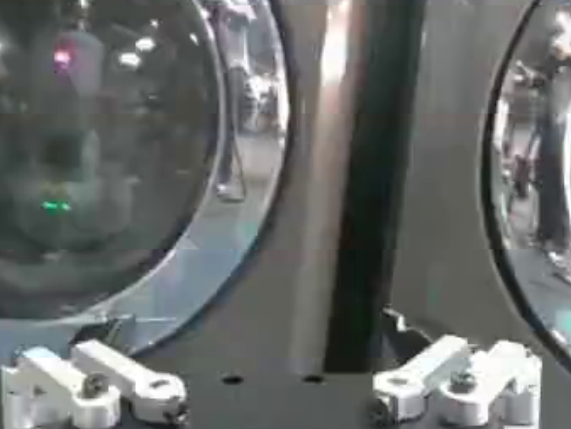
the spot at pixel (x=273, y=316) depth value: 645 millimeters
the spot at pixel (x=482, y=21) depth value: 590 millimeters
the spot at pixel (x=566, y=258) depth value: 636 millimeters
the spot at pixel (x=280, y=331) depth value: 649 millimeters
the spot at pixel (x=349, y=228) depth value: 678 millimeters
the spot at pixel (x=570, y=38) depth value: 593 millimeters
